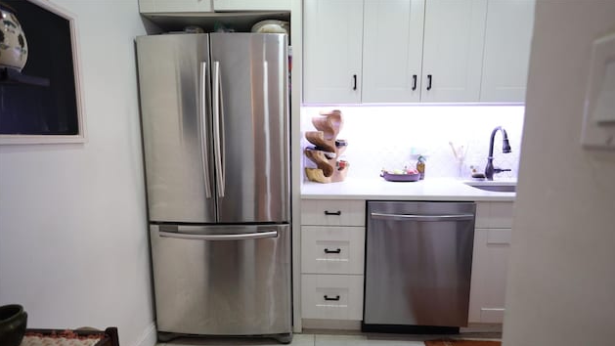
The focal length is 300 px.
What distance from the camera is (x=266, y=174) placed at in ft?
5.48

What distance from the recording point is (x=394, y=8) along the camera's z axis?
1.82 meters

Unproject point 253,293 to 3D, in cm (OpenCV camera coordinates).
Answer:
(-32, 72, 178)

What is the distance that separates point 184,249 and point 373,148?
1471mm

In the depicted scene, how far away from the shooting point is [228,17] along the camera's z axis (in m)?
1.74

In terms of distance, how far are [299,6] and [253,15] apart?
0.91 ft

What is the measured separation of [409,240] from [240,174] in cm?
104

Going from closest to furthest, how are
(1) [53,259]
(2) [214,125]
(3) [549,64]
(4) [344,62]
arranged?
(3) [549,64], (1) [53,259], (2) [214,125], (4) [344,62]

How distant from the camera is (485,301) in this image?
1.79 metres

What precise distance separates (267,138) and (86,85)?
32.3 inches

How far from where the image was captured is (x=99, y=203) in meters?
1.32

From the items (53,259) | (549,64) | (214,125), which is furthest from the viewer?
(214,125)

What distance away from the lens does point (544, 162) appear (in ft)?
1.18

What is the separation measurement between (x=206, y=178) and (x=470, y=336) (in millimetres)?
1895

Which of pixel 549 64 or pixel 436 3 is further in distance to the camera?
pixel 436 3

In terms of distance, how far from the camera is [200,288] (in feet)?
5.80

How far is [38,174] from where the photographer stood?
3.37ft

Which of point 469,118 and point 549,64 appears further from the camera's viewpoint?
point 469,118

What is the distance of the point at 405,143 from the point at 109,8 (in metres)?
1.95

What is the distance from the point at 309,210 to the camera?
1.76 metres

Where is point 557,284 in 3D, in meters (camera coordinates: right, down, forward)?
(0.29, 0.13, 0.34)

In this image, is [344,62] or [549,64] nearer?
[549,64]

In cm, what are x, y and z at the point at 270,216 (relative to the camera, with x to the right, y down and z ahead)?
(-21, 25, 172)
